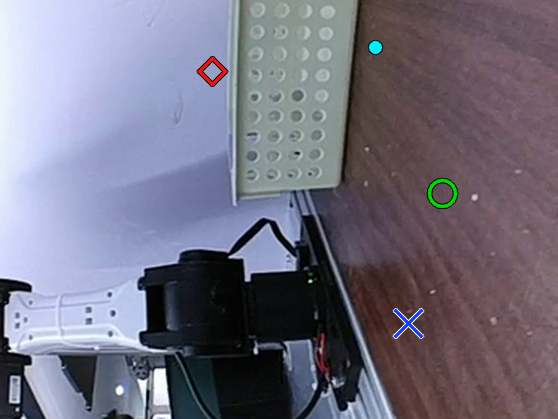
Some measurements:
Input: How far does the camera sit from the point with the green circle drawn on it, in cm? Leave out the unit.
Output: 21.5
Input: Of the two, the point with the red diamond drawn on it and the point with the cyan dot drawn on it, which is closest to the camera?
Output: point with the cyan dot drawn on it
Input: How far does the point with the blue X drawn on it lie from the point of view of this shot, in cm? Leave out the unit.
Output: 26.2
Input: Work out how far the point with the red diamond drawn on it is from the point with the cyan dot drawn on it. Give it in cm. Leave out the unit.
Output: 28.5
